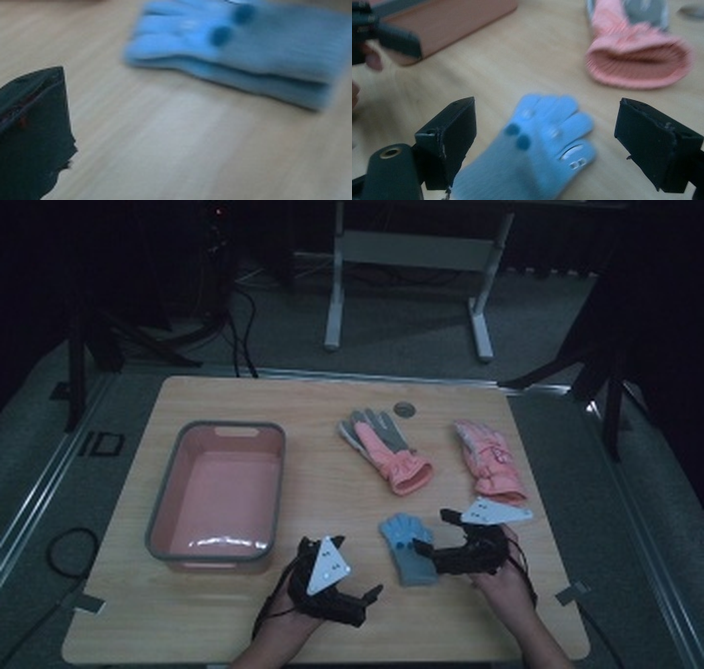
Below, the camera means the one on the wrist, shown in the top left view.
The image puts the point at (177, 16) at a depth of 21 cm.
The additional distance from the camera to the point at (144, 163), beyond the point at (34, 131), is 9 cm.
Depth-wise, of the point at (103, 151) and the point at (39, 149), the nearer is the point at (39, 149).
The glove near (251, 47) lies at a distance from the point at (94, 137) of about 9 cm.
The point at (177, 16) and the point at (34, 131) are 15 cm apart.
